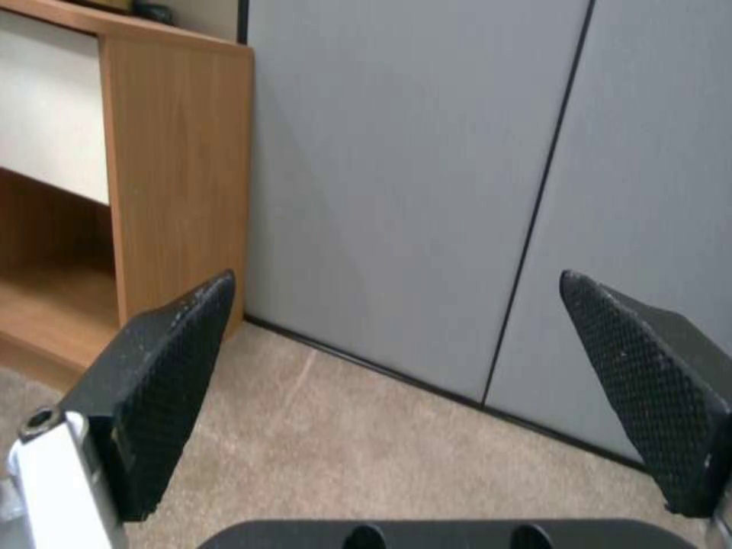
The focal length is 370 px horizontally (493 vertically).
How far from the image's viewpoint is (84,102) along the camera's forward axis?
44.6 centimetres

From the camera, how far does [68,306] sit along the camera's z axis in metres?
0.698

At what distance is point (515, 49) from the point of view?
591mm

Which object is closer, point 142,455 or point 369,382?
point 142,455

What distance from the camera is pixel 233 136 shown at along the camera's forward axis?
26.85 inches

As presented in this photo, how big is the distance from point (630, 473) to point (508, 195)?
19.43 inches

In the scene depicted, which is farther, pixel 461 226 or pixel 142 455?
pixel 461 226

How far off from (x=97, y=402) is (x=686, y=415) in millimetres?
118

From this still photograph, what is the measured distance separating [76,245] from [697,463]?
108.1cm

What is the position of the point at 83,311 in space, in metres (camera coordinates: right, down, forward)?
(-0.530, 0.053, 0.697)

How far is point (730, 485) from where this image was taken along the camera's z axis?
0.073m

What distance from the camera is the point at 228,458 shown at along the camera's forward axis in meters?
0.566

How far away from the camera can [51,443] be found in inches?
2.49

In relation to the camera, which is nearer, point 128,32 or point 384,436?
point 128,32

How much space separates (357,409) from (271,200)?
0.363 meters

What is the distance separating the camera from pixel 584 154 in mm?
608

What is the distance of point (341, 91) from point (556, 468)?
0.667m

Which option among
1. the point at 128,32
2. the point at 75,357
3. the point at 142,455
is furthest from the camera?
the point at 75,357

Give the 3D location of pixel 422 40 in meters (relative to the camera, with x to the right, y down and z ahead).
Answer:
(0.097, -0.294, 0.619)

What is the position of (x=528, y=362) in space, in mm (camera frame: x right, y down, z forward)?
(327, 132, 735)

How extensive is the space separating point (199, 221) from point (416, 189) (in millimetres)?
388

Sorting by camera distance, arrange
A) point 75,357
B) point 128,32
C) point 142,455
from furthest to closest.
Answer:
point 75,357, point 128,32, point 142,455

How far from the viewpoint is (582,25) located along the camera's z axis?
0.559 m
